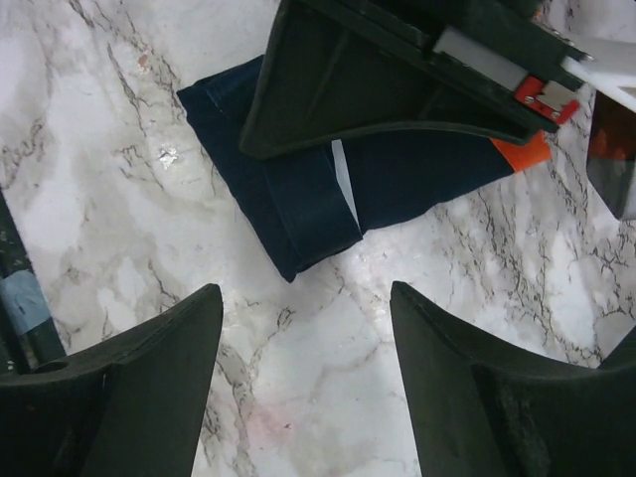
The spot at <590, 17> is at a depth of 21.0 centimeters.
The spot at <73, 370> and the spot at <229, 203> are 14.6 centimeters apart.
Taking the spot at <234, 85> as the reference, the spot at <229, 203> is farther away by 3.8 centimeters.
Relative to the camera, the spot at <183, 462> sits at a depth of 10.5 centimeters.
